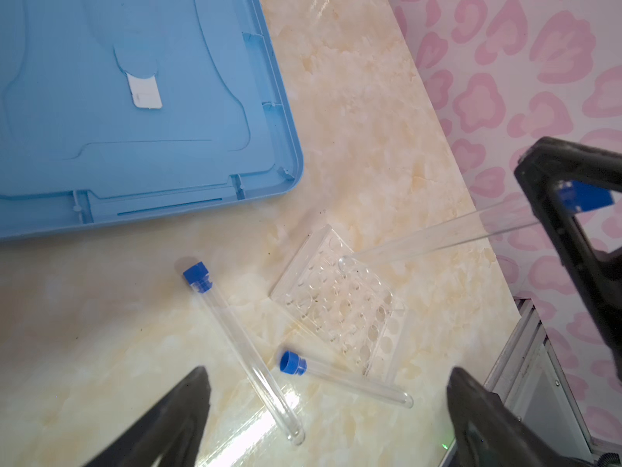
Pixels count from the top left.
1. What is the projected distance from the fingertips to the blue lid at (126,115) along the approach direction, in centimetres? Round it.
16 centimetres
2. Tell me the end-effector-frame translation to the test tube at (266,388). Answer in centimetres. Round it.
left: 5 centimetres, down: 12 centimetres, forward: 8 centimetres
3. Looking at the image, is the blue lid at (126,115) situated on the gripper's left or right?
left
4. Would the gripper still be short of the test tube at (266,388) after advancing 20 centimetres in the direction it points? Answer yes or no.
no
